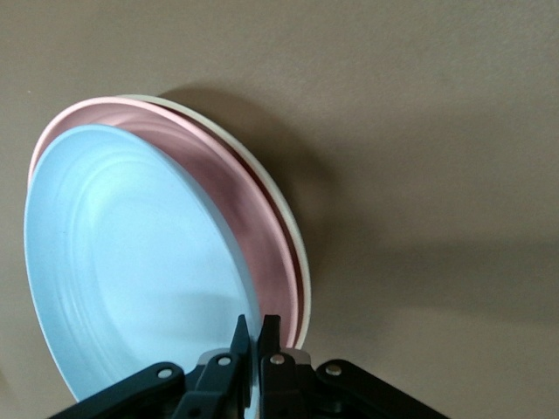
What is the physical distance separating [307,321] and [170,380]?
82 mm

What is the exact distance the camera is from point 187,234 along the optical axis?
0.587 ft

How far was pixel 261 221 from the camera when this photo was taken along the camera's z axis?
16.8 centimetres

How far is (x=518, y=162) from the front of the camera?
4.87 inches

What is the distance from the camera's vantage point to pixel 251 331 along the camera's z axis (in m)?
0.137

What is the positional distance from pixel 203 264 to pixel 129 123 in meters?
0.088

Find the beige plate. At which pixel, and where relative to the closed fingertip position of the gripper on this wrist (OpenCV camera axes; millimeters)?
(284, 215), offset (12, -58, 0)

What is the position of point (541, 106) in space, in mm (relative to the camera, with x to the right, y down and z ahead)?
(90, -36, 116)

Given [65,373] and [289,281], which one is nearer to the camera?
[289,281]

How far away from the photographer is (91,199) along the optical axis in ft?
0.646

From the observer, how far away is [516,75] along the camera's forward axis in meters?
0.116

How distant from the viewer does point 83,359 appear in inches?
8.71

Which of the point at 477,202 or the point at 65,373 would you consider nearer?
the point at 477,202

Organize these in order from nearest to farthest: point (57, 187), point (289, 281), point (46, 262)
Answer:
1. point (289, 281)
2. point (57, 187)
3. point (46, 262)

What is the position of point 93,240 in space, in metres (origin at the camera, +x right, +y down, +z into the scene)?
(-0.119, 0.019, 0.212)

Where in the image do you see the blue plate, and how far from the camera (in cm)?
(131, 270), 20.6 cm

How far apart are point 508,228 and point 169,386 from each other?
0.136 meters

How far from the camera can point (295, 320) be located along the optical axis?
16.8cm

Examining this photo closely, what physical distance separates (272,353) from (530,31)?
0.141 meters

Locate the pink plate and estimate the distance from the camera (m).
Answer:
(232,187), 0.168 m
